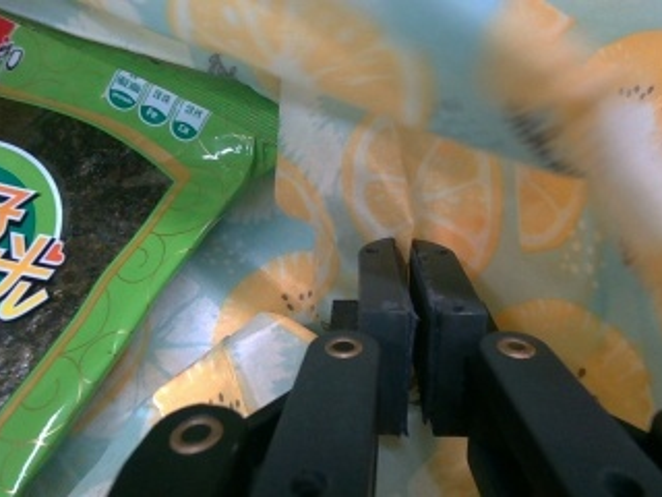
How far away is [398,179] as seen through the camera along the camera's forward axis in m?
0.095

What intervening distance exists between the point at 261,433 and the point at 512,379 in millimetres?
35

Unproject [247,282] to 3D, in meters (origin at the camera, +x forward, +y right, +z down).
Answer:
(0.125, -0.023, 0.009)

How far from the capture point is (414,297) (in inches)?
3.48

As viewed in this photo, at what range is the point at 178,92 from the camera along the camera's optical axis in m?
0.119

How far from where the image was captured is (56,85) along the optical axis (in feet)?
0.399

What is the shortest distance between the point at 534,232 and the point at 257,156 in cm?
6.7

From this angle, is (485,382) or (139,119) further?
(139,119)

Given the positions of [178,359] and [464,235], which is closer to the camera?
[464,235]

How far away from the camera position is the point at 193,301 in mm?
121

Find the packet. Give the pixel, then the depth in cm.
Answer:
(19, 249), 11.0 cm

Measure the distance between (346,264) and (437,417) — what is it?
1.51 inches

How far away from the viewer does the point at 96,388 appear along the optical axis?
0.097 metres

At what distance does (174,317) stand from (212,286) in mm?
12

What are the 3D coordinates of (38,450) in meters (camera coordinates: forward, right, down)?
(0.092, -0.057, 0.040)

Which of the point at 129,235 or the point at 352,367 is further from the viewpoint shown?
the point at 129,235

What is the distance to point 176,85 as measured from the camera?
0.391 feet

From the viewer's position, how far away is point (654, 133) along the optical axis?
0.081 m
